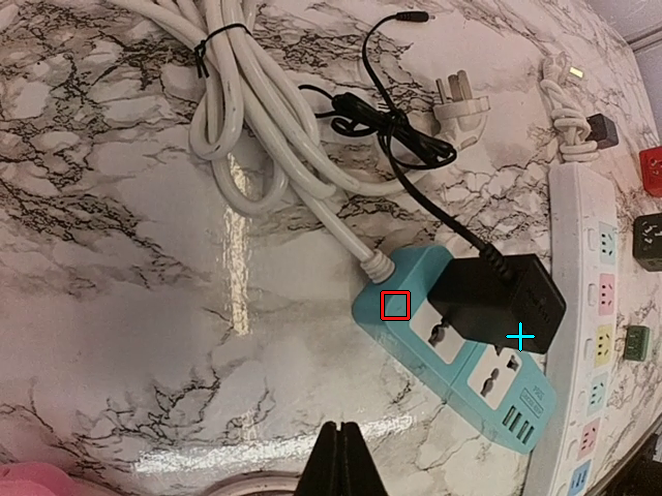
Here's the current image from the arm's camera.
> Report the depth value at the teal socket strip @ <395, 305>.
0.146 m
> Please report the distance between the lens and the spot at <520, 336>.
0.119 m
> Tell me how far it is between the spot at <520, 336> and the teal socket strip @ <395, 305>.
0.054 m
